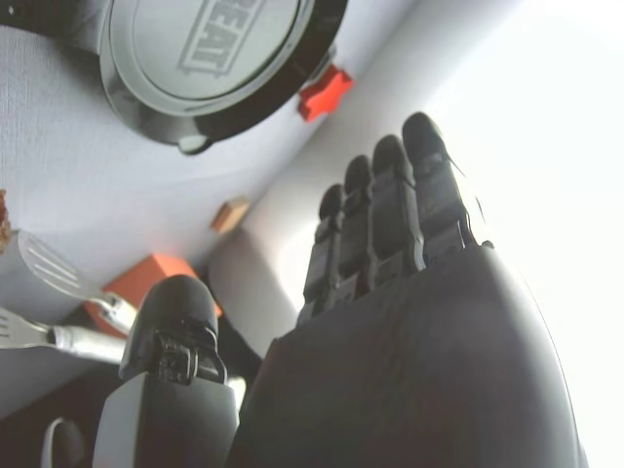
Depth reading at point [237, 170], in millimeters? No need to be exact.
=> 340 mm
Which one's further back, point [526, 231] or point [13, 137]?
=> Point [526, 231]
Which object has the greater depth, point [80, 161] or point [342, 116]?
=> Point [342, 116]
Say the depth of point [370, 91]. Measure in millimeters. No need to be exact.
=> 343 mm
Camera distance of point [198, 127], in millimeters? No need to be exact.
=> 221 mm
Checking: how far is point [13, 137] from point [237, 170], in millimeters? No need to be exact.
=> 193 mm
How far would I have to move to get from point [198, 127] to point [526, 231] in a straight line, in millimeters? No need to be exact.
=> 336 mm
